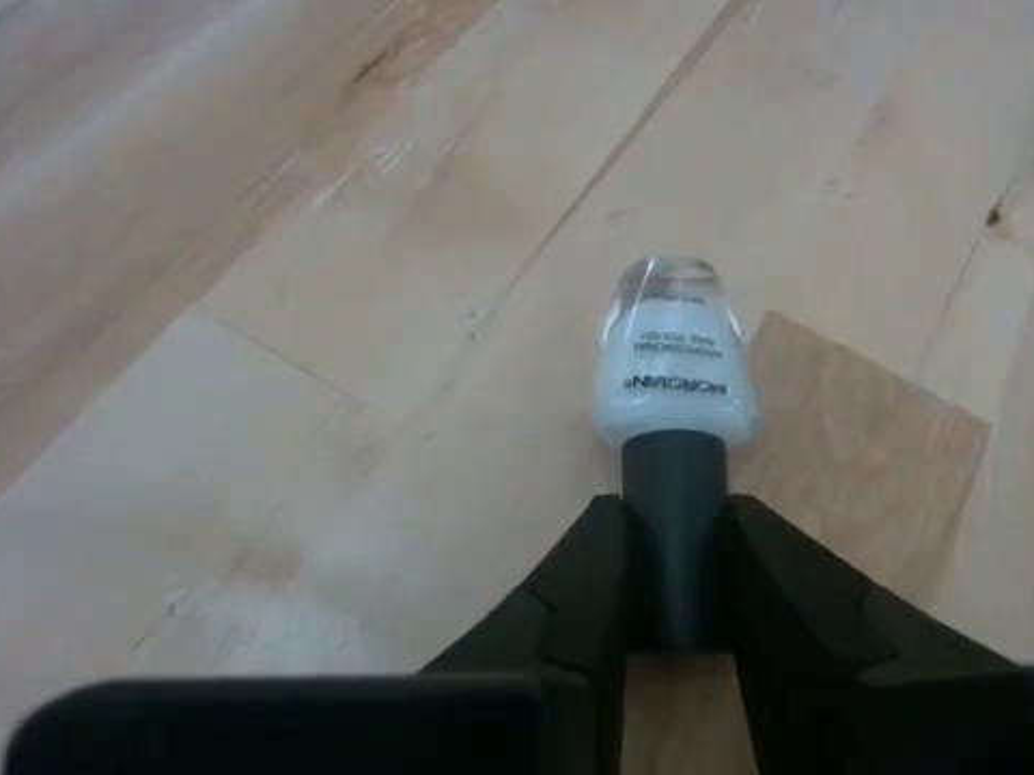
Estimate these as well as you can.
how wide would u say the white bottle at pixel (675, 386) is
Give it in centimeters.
approx. 2.1 centimeters
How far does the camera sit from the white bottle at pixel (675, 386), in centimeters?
approx. 9.7 centimeters
